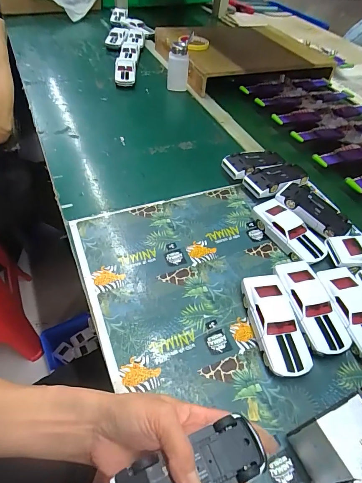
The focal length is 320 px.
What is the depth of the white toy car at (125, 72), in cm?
87.5
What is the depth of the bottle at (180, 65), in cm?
82.5
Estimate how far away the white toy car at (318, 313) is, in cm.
41.8
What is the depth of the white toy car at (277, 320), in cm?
39.9
